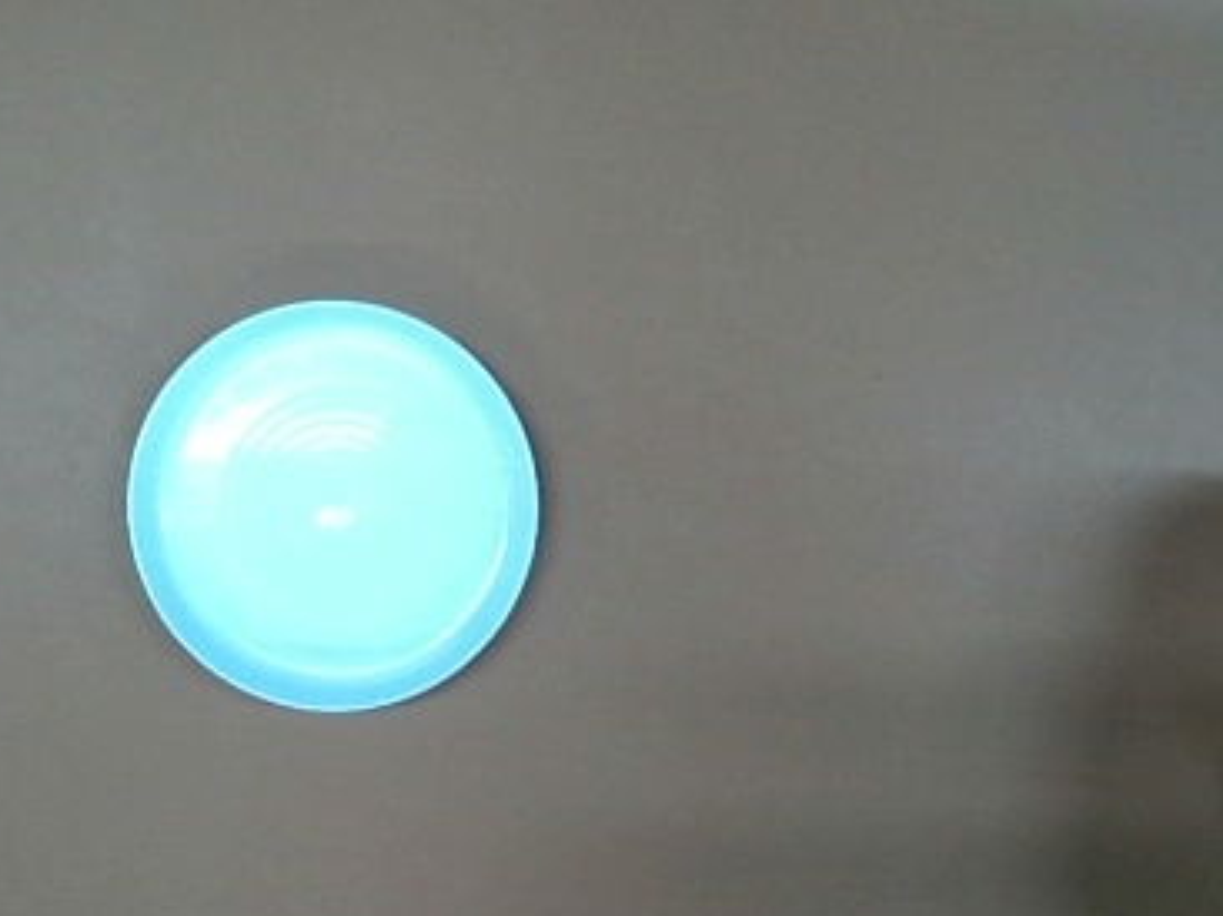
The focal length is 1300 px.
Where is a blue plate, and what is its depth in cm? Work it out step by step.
Location: (329, 486)
Edge pixels: (128, 506), (536, 506)
Size in the image = 536 − 128 = 408 px
True size ≈ 18.4 cm
Distance from the camera = focal length × true size ÷ size in the image = 1300 × 18.4 ÷ 408 = 58.6 cm
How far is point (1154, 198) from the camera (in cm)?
60.6
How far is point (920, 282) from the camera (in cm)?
60.5
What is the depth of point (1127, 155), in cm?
60.4
